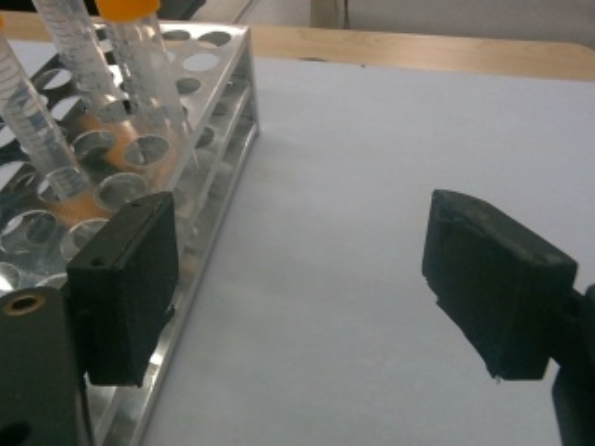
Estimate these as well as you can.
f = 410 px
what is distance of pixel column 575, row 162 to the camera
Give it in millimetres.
257 millimetres
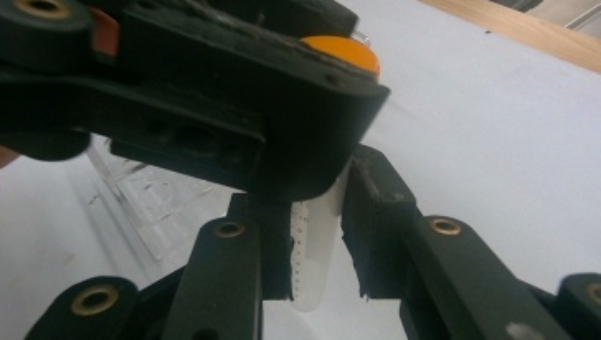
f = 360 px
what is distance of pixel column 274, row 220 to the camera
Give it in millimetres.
77 millimetres
